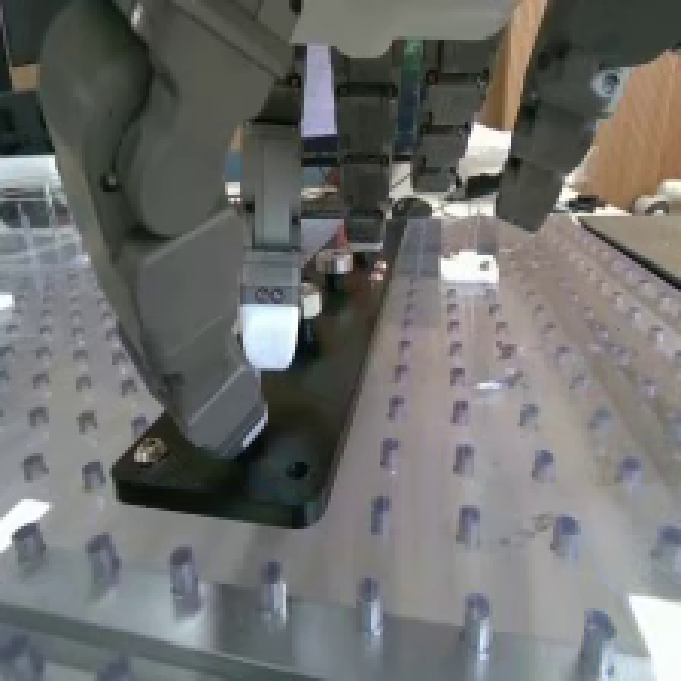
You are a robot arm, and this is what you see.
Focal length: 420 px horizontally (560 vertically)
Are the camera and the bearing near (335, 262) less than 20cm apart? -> no
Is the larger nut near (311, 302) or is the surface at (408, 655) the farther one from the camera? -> the larger nut near (311, 302)
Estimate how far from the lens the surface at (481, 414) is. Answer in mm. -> 157mm
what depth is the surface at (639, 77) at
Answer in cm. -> 224.5cm
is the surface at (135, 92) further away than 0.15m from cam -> no
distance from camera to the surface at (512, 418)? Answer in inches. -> 6.1in
